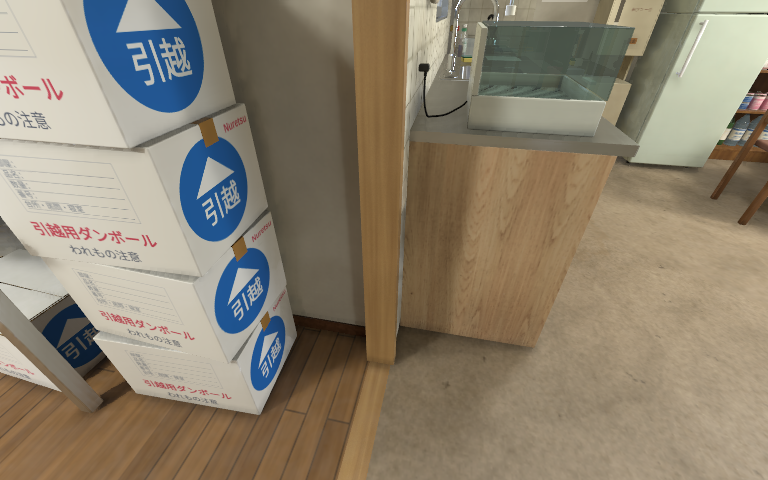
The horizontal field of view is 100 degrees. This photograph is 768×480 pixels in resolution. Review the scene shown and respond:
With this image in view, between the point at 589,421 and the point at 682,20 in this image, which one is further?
the point at 682,20

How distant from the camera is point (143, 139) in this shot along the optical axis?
57.4 centimetres

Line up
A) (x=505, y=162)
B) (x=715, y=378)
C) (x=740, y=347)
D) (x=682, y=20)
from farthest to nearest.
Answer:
1. (x=682, y=20)
2. (x=740, y=347)
3. (x=715, y=378)
4. (x=505, y=162)

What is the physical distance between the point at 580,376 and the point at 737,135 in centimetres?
326.4

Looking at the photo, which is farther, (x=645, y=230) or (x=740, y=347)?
(x=645, y=230)

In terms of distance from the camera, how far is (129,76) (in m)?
0.537

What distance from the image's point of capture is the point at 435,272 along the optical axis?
117.9cm

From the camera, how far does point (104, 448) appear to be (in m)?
0.994

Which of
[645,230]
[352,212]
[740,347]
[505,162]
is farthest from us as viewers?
[645,230]

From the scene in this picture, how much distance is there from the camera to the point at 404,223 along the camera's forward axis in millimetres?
1112

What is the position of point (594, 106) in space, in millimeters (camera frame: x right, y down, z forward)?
(530, -336, 822)

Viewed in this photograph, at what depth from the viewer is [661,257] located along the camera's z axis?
5.818 ft

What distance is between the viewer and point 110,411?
108.5 centimetres

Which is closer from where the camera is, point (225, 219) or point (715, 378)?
point (225, 219)

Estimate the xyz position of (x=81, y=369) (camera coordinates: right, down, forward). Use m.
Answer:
(-1.091, 0.467, 1.177)

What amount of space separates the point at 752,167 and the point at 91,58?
14.061 feet

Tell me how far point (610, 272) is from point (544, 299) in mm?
792

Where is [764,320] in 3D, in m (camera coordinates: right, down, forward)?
(1.651, 0.349, 1.416)

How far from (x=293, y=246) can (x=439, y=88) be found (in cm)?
90.3

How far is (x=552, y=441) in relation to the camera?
3.331 ft

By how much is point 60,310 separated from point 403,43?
1349mm

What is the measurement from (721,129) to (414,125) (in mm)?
2988

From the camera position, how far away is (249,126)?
856mm
